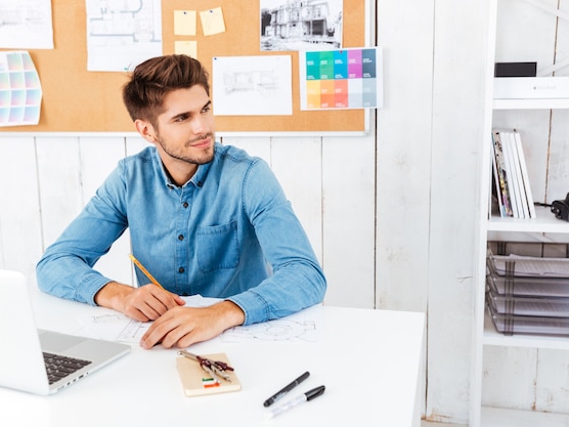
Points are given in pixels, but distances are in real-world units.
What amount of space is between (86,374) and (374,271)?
1.44m

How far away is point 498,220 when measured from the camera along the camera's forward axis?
203cm

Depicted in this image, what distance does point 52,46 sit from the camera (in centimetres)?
252

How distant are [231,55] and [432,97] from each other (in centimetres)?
74

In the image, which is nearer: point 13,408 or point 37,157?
point 13,408

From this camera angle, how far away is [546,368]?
91.4 inches

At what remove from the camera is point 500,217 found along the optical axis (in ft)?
6.82

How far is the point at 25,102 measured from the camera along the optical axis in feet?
8.49

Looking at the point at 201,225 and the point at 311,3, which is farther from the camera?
the point at 311,3

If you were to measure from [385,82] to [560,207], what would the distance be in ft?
2.34

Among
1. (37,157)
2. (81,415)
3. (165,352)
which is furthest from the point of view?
(37,157)

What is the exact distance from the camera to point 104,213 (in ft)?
5.90

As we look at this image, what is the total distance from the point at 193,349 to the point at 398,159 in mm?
1300

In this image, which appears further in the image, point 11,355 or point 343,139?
point 343,139

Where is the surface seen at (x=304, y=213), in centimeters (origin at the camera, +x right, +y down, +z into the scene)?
(8, 0, 243)

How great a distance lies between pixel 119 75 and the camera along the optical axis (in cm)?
248

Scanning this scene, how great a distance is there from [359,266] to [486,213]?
0.56 m

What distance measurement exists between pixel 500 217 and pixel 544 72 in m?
0.51

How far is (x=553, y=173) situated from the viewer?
86.5 inches

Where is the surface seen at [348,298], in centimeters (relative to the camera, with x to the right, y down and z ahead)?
(24, 32, 243)

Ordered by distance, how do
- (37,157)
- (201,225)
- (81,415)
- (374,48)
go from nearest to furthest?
(81,415) → (201,225) → (374,48) → (37,157)

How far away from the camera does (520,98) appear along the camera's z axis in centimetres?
197

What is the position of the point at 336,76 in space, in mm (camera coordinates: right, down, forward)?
(182, -482, 2273)
